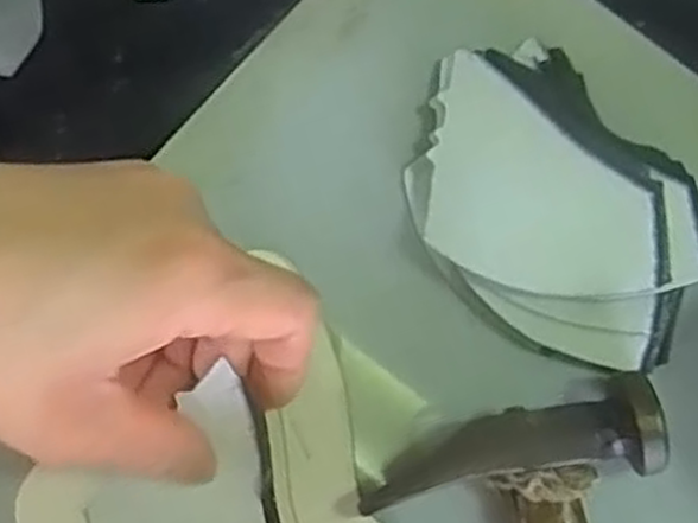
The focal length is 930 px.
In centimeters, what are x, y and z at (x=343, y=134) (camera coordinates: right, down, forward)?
(-0.2, -4.3, 31.1)

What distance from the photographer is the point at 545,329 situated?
0.283 metres

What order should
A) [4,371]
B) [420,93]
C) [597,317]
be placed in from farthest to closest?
[420,93], [597,317], [4,371]

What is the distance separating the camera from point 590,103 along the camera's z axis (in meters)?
0.302

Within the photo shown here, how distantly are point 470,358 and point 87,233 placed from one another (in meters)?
0.130

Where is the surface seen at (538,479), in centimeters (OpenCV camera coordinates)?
(5.4, 6.2, 26.1)

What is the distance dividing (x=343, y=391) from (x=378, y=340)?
2.1 cm

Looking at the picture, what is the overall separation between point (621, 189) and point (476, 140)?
1.88 inches

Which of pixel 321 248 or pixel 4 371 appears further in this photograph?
pixel 321 248

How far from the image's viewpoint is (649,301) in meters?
0.281

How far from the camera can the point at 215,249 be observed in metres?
0.228

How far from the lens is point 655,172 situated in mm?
288

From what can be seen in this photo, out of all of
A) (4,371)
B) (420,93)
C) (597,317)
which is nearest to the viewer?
(4,371)

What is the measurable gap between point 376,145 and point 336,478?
0.109 m

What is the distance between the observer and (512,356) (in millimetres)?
293

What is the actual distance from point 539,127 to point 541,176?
0.055ft

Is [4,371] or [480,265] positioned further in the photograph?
[480,265]

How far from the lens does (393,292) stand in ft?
0.985

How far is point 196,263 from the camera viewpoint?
224 mm

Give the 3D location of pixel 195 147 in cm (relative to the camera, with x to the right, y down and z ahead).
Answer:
(-5.1, -3.8, 31.1)

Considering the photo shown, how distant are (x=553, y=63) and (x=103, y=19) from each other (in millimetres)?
167

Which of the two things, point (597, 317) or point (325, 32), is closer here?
point (597, 317)

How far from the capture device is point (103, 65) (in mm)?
348
